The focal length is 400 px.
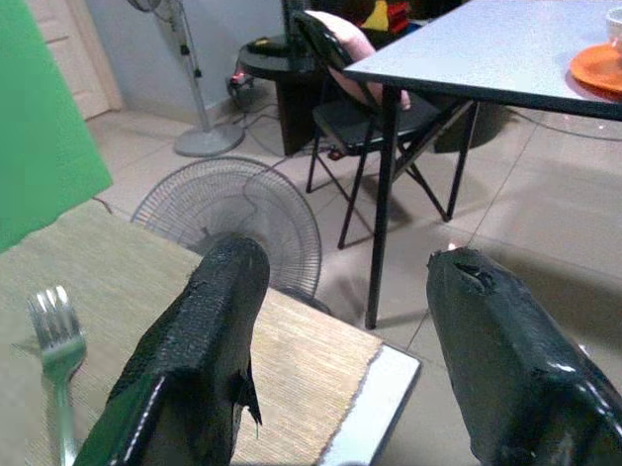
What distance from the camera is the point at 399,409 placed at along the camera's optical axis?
0.668 ft

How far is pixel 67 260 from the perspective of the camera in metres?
0.316

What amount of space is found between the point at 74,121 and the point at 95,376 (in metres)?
0.233

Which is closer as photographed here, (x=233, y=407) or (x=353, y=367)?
(x=233, y=407)

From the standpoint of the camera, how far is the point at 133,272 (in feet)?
0.968

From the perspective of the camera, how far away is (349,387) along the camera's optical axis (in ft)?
0.685

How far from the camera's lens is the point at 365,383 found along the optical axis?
20.9 cm

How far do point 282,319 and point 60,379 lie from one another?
0.428 ft

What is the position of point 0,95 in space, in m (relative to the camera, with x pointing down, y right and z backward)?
(-0.104, -0.235, -0.305)

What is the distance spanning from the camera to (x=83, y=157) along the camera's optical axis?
36.7cm

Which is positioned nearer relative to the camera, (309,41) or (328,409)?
(328,409)

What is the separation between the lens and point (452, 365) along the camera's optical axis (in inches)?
3.33

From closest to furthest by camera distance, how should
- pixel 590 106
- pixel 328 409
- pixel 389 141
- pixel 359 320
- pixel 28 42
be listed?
pixel 328 409
pixel 28 42
pixel 590 106
pixel 389 141
pixel 359 320

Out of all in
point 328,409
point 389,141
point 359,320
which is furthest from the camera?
point 359,320

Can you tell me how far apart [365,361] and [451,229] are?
3.723ft

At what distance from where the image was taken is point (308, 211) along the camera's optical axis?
0.877 m

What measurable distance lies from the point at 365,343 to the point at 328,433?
0.054 meters

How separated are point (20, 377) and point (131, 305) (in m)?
0.071

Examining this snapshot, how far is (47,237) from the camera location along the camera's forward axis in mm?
342

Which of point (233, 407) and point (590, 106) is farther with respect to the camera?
point (590, 106)

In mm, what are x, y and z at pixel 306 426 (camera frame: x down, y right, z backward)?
(94, -2, -195)

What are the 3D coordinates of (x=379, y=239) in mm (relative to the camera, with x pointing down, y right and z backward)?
(14, 138, -819)

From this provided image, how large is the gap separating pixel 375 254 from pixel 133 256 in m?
0.601
